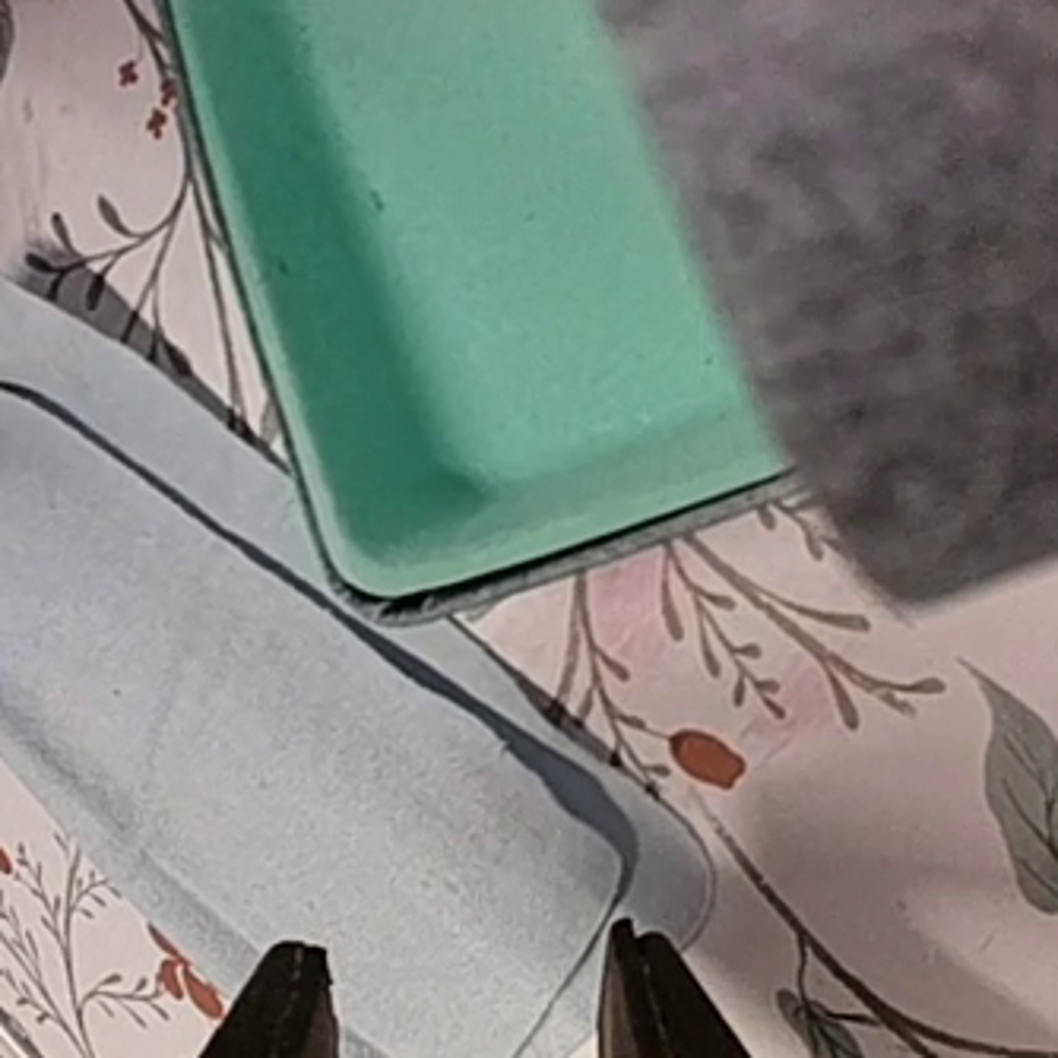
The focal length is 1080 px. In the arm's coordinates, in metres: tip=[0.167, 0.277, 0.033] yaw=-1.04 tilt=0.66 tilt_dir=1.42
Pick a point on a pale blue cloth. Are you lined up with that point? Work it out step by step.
Pale blue cloth: at (274, 768)
Where the gripper would land, going straight down: (582, 880)
Offset right in the image ≈ -0.045 m
Offset up in the image ≈ 0.007 m
Image right, in the arm's axes = (cos(yaw), sin(yaw)) = (cos(-1.04), sin(-1.04)) = (0.506, -0.862)
Image up, in the arm's axes = (-sin(yaw), cos(yaw)) = (0.862, 0.506)
Move = offset right × image right + offset up × image up = -0.045 × (0.506, -0.862) + 0.007 × (0.862, 0.506) = (-0.017, 0.042) m
Goal = tip + move = (0.167, 0.277) + (-0.017, 0.042) = (0.150, 0.319) m
Length of the move = √((-0.017)² + 0.042²) = 0.045 m
Lined up (within 0.02 m)? 0.045 ≥ 0.02, so no
